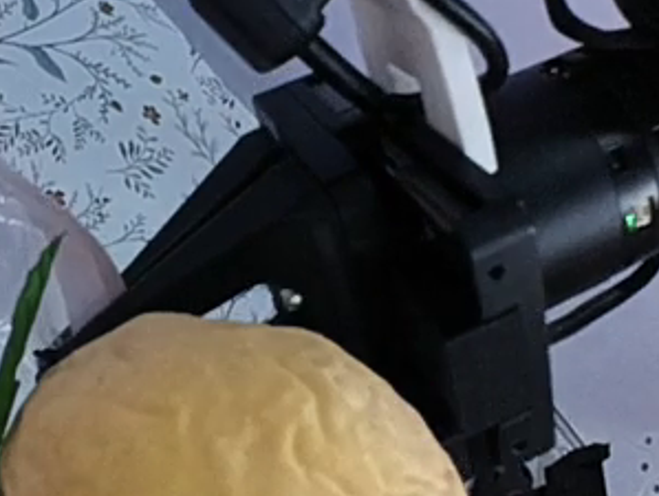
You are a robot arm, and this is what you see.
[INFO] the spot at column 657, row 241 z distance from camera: 16.8 centimetres.
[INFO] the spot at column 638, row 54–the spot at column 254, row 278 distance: 10.5 centimetres.
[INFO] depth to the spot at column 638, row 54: 16.8 centimetres.
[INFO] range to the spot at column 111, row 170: 49.5 centimetres.
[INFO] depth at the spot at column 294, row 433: 9.0 centimetres.
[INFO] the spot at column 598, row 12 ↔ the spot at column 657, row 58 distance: 44.1 centimetres.
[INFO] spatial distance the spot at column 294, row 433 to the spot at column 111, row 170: 43.6 centimetres.
